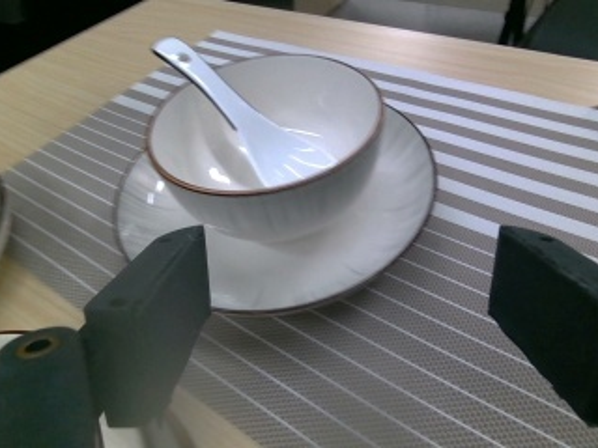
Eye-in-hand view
[request] What is the depth value of the white spoon @ (x=232, y=107)? (in cm)
[reply] roughly 22.2 centimetres
[request] What is the depth value of point (x=503, y=204)? (in cm)
[reply] roughly 23.6 centimetres
[request] What is the depth value of point (x=341, y=68)? (in cm)
[reply] roughly 21.9 centimetres
[request] What is the depth value of point (x=410, y=295)? (in cm)
[reply] roughly 20.5 centimetres
[request] What is the depth value of point (x=36, y=83)? (in cm)
[reply] roughly 41.8 centimetres
[request] What is the depth value of point (x=428, y=68)? (in cm)
[reply] roughly 34.7 centimetres
[request] Distance from camera: which is greater, point (x=66, y=144) or point (x=103, y=88)?
[reply] point (x=103, y=88)
[request] Estimate the distance that separates point (x=503, y=204) and the white spoon @ (x=232, y=107). (in cm)
[reply] roughly 16.6 centimetres
